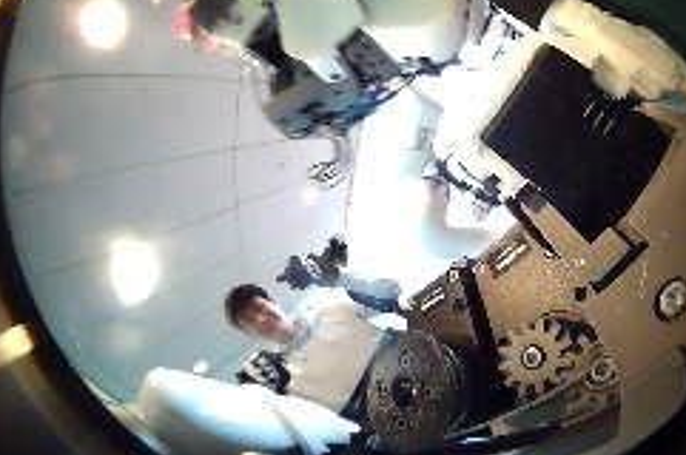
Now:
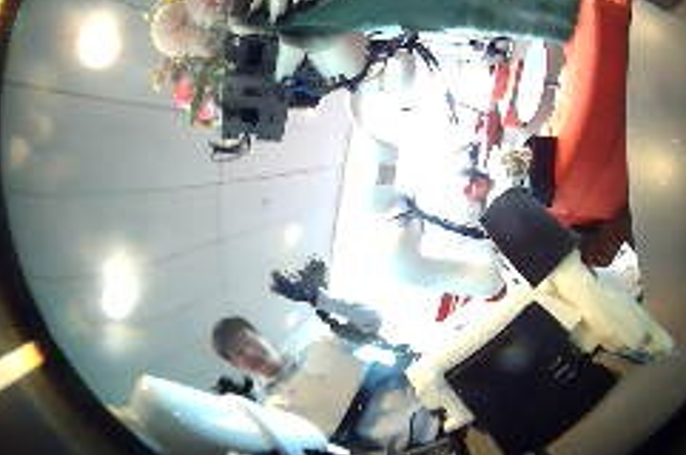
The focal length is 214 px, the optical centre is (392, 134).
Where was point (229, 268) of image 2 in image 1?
[246, 232]
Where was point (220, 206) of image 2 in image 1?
[237, 171]
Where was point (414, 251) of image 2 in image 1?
[440, 222]
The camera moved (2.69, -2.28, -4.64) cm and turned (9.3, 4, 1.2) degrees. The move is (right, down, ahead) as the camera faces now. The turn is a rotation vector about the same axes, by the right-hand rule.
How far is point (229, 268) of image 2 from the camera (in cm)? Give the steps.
Same point in image 1: (246, 232)
Lens distortion: too large to triangulate
Depth by eye ~ 145.4 cm
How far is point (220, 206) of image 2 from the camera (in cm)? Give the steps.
Same point in image 1: (237, 171)
Lens distortion: too large to triangulate
Depth by eye ~ 142.5 cm
